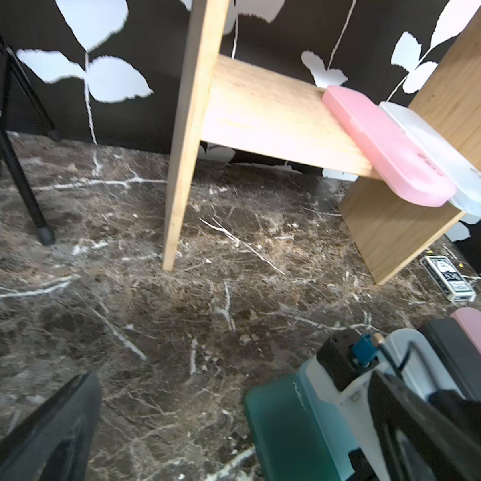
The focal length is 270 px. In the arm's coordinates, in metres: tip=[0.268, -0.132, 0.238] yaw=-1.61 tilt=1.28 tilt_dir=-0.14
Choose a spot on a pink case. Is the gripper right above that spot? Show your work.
Pink case: at (412, 176)
Spot straight below the gripper: (162, 473)
Error right in the image ≈ 0.171 m
Error up in the image ≈ 0.187 m
Image right, in the arm's axes = (cos(yaw), sin(yaw)) = (cos(-1.61), sin(-1.61)) = (-0.039, -0.999)
Image up, in the arm's axes = (-sin(yaw), cos(yaw)) = (0.999, -0.039)
Move = error right × image right + error up × image up = 0.171 × (-0.039, -0.999) + 0.187 × (0.999, -0.039) = (0.180, -0.178) m
Goal = tip + move = (0.268, -0.132) + (0.180, -0.178) = (0.448, -0.310) m
Distance to move = √(0.180² + (-0.178)²) = 0.253 m
Lined up (within 0.02 m)? 0.253 ≥ 0.02, so no
